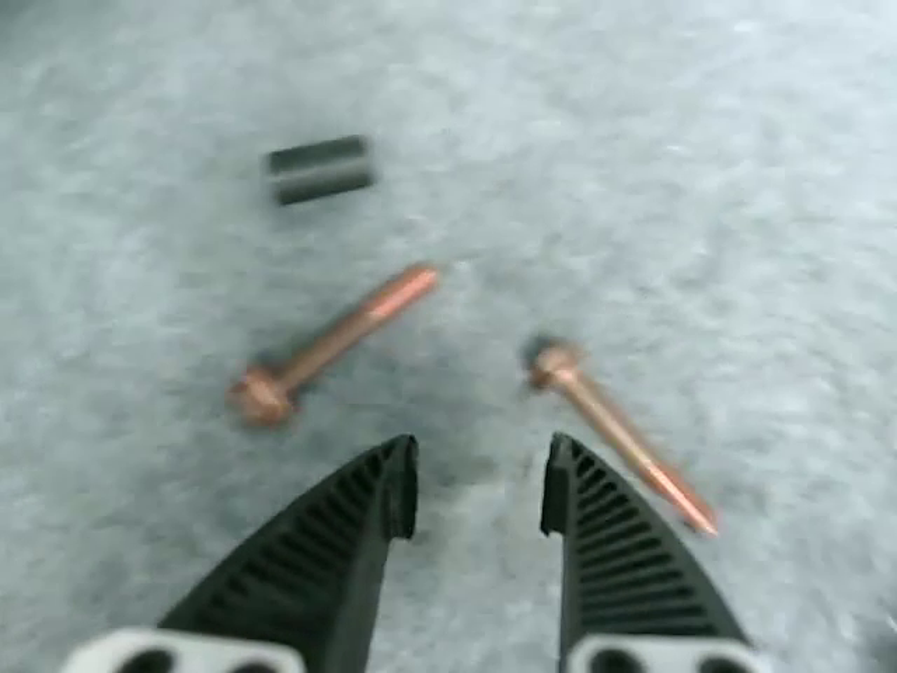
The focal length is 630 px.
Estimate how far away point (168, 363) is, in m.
0.18
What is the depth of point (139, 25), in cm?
23.4
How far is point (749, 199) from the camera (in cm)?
24.8
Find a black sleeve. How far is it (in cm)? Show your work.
Position in the image: (321, 168)
Opposite edges: (269, 180), (372, 159)
Size in the image = sqrt((372 - 269)**2 + (180 - 159)**2) = 105 px
True size ~ 3.4 cm
Depth = focal length * true size / size in the image = 630 * 3.4 / 105 = 20.4 cm
